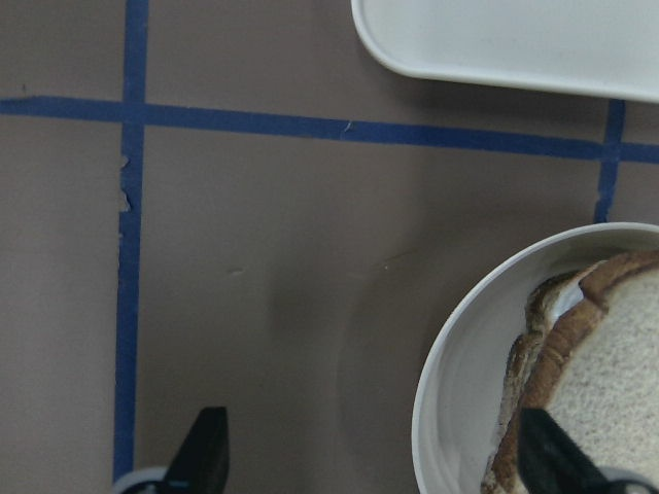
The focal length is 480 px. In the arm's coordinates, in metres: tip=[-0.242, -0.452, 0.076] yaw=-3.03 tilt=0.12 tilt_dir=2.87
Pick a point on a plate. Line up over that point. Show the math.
Plate: pixel (460, 383)
Where the gripper would land: (337, 335)
Error right in the image ≈ 0.063 m
Error up in the image ≈ -0.027 m
Image right, in the arm's axes = (cos(yaw), sin(yaw)) = (cos(-3.03), sin(-3.03)) = (-0.994, -0.111)
Image up, in the arm's axes = (-sin(yaw), cos(yaw)) = (0.111, -0.994)
Move = error right · image right + error up · image up = 0.063 · (-0.994, -0.111) + (-0.027) · (0.111, -0.994) = (-0.066, 0.020) m
New position = tip + move = (-0.242, -0.452) + (-0.066, 0.020) = (-0.308, -0.432) m
Length of the move = √((-0.066)² + 0.020²) = 0.069 m
Lined up before the move (within 0.02 m)? 0.069 ≥ 0.02, so no
